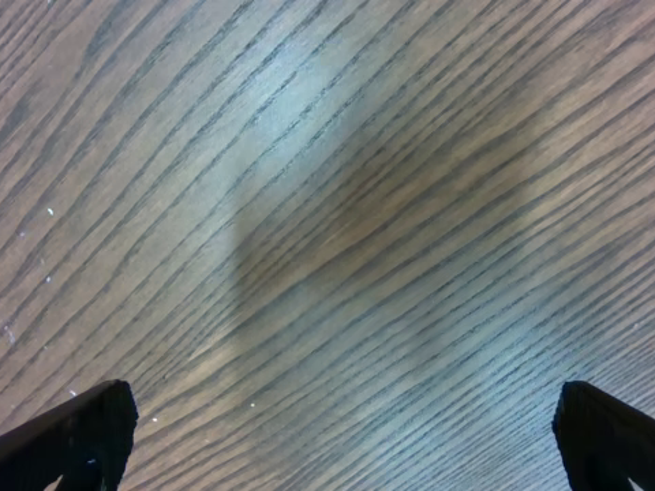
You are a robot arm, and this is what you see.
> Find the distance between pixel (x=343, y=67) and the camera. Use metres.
The camera is 0.163 m from pixel (x=343, y=67).
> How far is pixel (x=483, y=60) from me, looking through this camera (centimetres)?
Close to 15.9 cm.
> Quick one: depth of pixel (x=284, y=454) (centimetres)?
Maybe 20.3 cm.
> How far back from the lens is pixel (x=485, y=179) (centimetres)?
I'd estimate 16.9 cm.
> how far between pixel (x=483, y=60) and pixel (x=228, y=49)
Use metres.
Looks like 0.094 m.
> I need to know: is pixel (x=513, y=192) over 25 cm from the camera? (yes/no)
no
